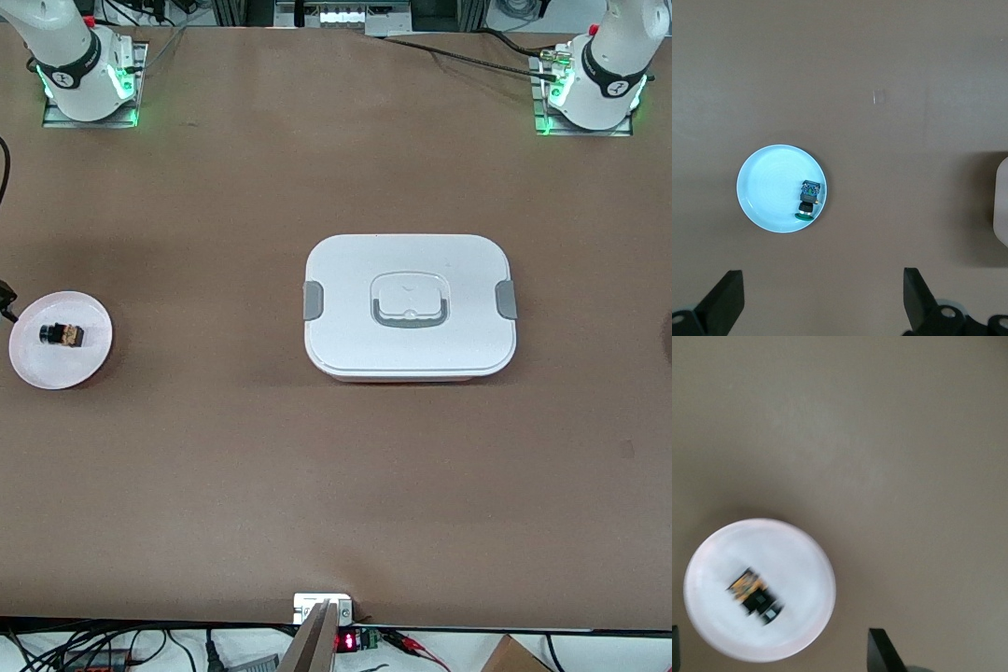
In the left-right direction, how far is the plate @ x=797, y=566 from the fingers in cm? The sideways correction needed to align the end effector with the plate @ x=797, y=566 is 1.3 centimeters to the right.
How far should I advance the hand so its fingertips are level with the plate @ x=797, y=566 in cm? Projected onto the approach axis, the distance from the fingertips to the plate @ x=797, y=566 comes to 24.1 centimeters.
